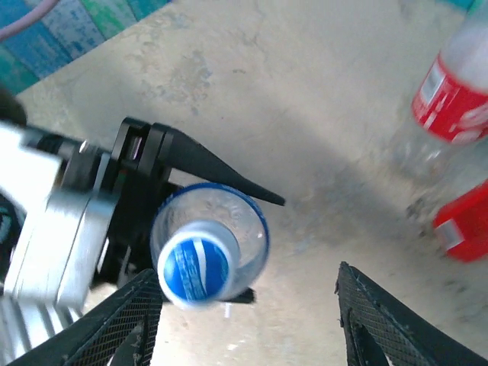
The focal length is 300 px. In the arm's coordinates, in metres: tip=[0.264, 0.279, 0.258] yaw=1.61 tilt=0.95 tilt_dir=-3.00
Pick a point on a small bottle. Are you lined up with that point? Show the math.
Small bottle: at (244, 229)
Spot straight below the gripper: (285, 315)
Gap right in the picture ≈ -0.008 m
Gap up in the picture ≈ 0.031 m
Picture right, in the arm's axes = (cos(yaw), sin(yaw)) = (cos(1.61), sin(1.61)) = (-0.039, 0.999)
Picture up, in the arm's axes = (-sin(yaw), cos(yaw)) = (-0.999, -0.039)
Move = gap right * picture right + gap up * picture up = -0.008 * (-0.039, 0.999) + 0.031 * (-0.999, -0.039) = (-0.031, -0.009) m
Goal = tip + move = (0.264, 0.279) + (-0.031, -0.009) = (0.233, 0.270) m
Distance to move = sqrt((-0.031)^2 + (-0.009)^2) = 0.032 m
Lined up (within 0.02 m)? 0.032 >= 0.02, so no
